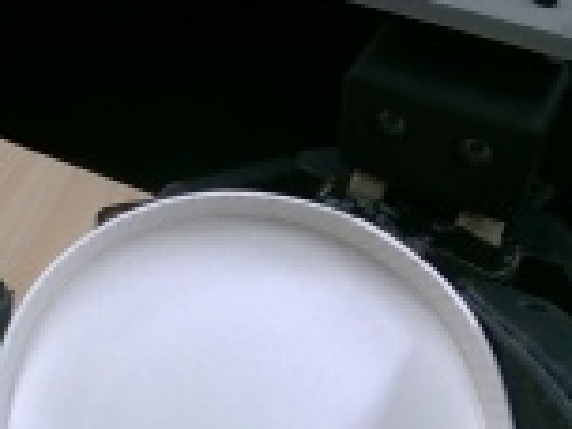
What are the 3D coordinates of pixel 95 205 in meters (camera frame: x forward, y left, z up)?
(0.478, 0.113, 0.006)

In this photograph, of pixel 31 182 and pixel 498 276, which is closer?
pixel 498 276

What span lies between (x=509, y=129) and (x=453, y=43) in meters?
0.023

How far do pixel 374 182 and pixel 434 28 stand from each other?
3.7cm

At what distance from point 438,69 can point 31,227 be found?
0.991 ft

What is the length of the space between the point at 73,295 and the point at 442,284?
0.126 feet

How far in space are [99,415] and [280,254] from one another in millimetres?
26

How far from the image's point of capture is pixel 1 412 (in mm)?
74

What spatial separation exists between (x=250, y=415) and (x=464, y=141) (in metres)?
0.116

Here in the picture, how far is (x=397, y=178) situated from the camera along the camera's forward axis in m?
0.197

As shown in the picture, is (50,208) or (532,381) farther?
(50,208)

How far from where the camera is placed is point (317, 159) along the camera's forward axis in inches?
8.69

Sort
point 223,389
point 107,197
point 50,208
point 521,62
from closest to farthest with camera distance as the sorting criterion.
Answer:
point 223,389
point 521,62
point 50,208
point 107,197

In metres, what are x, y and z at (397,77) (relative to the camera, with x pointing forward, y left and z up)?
(0.183, -0.022, 0.029)

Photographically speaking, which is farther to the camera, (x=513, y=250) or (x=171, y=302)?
(x=513, y=250)

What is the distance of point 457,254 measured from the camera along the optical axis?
0.193m

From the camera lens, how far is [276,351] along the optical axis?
0.277 ft

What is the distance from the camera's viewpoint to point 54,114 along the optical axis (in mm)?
954

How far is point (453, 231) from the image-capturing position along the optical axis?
196 millimetres

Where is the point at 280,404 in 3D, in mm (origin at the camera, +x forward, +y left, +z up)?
(82, 1, -19)

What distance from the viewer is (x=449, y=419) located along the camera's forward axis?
0.273 feet

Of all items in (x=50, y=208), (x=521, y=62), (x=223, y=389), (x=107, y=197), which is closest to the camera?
(x=223, y=389)

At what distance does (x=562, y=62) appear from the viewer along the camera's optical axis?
17.9cm
